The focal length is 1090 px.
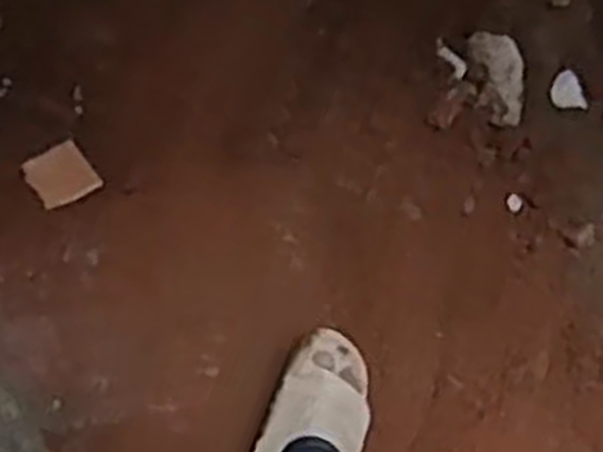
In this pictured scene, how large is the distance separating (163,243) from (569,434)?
0.73 m

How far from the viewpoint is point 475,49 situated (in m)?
1.70

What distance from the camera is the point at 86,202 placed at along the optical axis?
1.50 meters

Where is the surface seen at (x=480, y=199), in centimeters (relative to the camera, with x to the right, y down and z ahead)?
(27.9, -4.1, 169.0)

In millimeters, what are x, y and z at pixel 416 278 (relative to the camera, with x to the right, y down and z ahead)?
(171, 77, 1609)

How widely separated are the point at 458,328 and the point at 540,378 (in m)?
0.19

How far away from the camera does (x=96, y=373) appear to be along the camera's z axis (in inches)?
55.30

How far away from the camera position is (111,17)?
5.388ft

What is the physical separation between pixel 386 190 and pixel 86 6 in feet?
1.74

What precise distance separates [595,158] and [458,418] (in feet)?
1.92

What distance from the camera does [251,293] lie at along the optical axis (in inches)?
57.44

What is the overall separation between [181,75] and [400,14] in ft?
1.13

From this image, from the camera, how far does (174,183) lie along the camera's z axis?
5.037ft

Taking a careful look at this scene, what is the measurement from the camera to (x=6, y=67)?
160.7cm

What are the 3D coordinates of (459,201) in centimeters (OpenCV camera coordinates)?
(24.2, -3.8, 165.8)

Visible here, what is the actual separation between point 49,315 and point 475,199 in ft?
2.19

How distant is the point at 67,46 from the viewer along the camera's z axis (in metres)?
1.62

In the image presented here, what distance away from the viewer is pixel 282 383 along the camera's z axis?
1.35 metres
